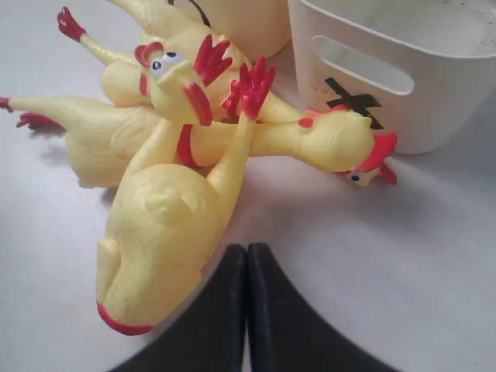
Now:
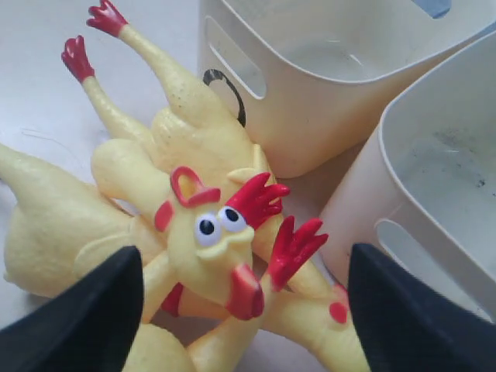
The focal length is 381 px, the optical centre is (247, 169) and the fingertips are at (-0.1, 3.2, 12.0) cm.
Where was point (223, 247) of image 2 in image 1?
[170, 73]
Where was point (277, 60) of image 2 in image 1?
out of view
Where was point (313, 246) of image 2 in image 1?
[268, 80]
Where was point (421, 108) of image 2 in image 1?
out of view
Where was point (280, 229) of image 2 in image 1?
[240, 76]
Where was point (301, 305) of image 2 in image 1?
[278, 128]
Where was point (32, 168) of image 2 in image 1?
[62, 101]
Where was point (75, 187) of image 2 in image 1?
[95, 103]
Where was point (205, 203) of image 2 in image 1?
[153, 53]
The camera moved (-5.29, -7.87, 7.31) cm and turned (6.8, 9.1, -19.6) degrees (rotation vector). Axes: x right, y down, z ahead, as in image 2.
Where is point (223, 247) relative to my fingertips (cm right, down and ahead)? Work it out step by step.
In image 1: (170, 73)
Lens distortion: small
Without the rotation = (170, 73) rotated by (-6.8, -9.1, 19.6) degrees = (139, 86)
Disparity in y = 86 − 247 = -161 px
Pixels from centre = 86 − 169 = -83 px
Depth = (focal length × move down − pixels from centre × move ahead) / disparity = (381 × (-7.87) − (-83) × 7.31) / (-161) = (-2998.47 − (-606.73)) / (-161) = -2391.74 / (-161) = 14.9 cm
Right of the camera = (x − centre x) × depth / focal length = (223 − 247) × 14.9 / 381 = -0.9 cm
Down from the camera = (y − centre y) × depth / focal length = (247 − 169) × 14.9 / 381 = 3.1 cm
From the fingertips = (right, down, depth) − fingertips = (-0.9, 3.1, 14.9) − (-0.1, 3.2, 12.0) = (-0.8, -0.1, 2.9) cm
Between the fingers? no
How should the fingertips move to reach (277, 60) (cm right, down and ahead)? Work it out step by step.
In image 1: out of view, so can't triangulate
Depth by eye ≈ 24.5 cm
Right of the camera = (x − centre x) × depth / focal length = (277 − 247) × 24.5 / 381 = 1.9 cm
Down from the camera = (y − centre y) × depth / focal length = (60 − 169) × 24.5 / 381 = -7.0 cm
From the fingertips = (right, down, depth) − fingertips = (1.9, -7.0, 24.5) − (-0.1, 3.2, 12.0) = (2.0, -10.2, 12.5) cm
Between the fingers? no
